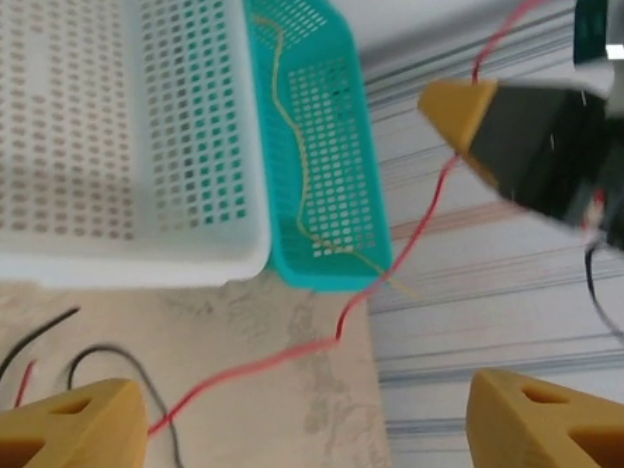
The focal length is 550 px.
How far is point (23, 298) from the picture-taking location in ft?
1.164

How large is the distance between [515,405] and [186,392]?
0.428 m

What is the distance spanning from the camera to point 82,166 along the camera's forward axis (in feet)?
1.336

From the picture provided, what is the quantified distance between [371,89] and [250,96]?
517mm

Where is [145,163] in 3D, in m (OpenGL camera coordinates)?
(-0.142, 0.060, -0.460)

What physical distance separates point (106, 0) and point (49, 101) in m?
0.129

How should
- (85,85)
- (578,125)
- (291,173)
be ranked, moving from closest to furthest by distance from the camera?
(578,125) < (85,85) < (291,173)

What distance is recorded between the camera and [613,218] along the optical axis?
0.261 meters

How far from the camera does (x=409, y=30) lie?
88.2 cm

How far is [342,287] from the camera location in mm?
532

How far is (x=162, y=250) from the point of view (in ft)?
1.404

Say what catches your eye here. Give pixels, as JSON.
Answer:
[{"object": "pale yellow cable", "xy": [304, 162]}]

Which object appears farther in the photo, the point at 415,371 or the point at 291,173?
the point at 415,371

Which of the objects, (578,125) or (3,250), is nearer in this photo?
(3,250)

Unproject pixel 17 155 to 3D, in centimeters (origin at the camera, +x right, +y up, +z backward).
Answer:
(-20.0, 5.3, -36.1)

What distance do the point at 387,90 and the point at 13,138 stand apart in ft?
2.187

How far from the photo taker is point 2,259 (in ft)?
0.778

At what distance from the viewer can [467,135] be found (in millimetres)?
269
